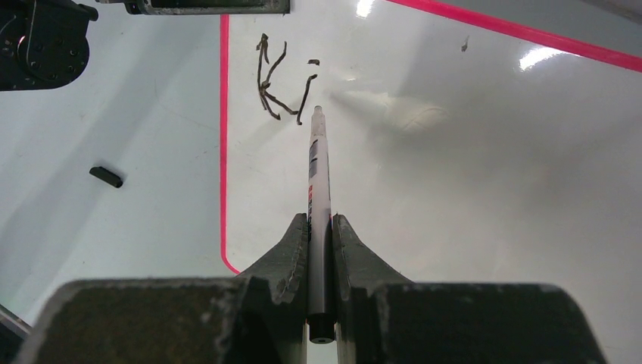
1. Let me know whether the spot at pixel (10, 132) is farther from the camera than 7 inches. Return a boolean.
True
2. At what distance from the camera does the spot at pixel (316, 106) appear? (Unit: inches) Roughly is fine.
8 inches
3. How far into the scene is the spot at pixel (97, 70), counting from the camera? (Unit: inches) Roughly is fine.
17 inches
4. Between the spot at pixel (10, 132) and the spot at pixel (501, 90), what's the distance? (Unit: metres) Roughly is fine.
0.57 metres
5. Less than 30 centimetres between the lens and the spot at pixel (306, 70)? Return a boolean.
True
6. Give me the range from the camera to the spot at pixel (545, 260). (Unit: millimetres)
230 millimetres
